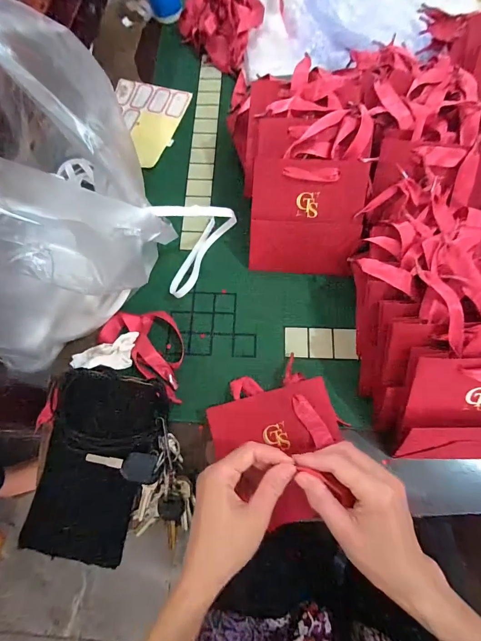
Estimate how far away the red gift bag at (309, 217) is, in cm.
42.2
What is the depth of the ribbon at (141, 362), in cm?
42.0
